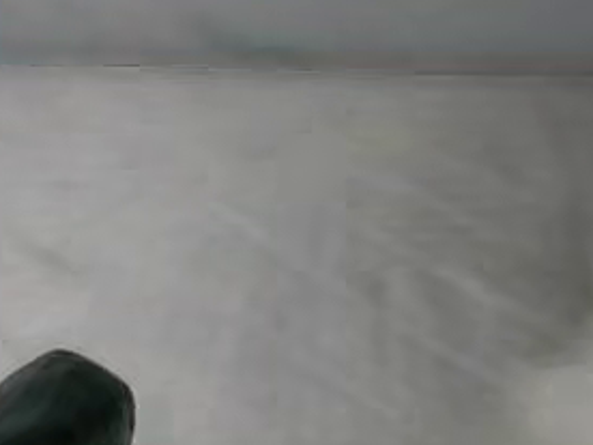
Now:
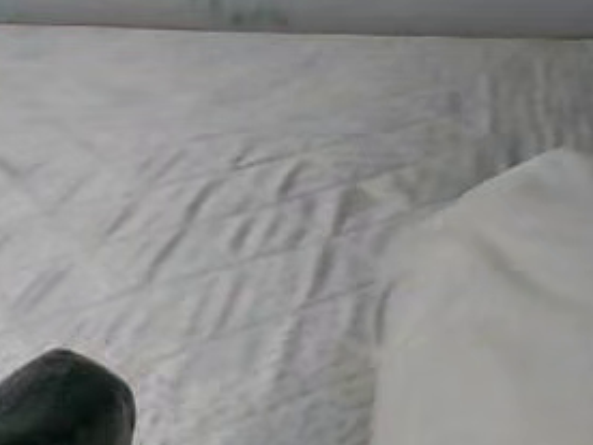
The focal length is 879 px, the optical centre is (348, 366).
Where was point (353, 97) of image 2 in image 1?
[399, 158]
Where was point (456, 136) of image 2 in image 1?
[521, 205]
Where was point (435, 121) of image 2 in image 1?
[493, 187]
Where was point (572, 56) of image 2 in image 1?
out of view
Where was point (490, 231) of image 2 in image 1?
out of view
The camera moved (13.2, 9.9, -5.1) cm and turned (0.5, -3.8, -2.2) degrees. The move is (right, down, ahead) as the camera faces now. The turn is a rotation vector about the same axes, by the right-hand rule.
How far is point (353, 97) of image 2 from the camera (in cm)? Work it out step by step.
Match in image 1: (399, 158)
Lens distortion: small
With the camera's turn undone = (399, 158) rotated by (-0.5, 3.8, 2.2) degrees = (465, 168)
Disparity in x = 465 - 353 = 112 px
Pixels from centre = 465 - 348 = 117 px
Depth = (focal length · move right - pixels from centre · move ahead) / disparity = (879 · 13.2 - 117 · (-5.1)) / 112 = (11602.8 - (-596.7)) / 112 = 12199.5 / 112 = 108.9 cm
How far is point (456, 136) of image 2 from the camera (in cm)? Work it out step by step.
Match in image 1: (521, 205)
Lens distortion: small
With the camera's turn undone = (521, 205) rotated by (-0.5, 3.8, 2.2) degrees = (588, 218)
Disparity in x = 588 - 456 = 132 px
Pixels from centre = 588 - 348 = 240 px
Depth = (focal length · move right - pixels from centre · move ahead) / disparity = (879 · 13.2 - 240 · (-5.1)) / 132 = (11602.8 - (-1224)) / 132 = 12826.8 / 132 = 97.2 cm
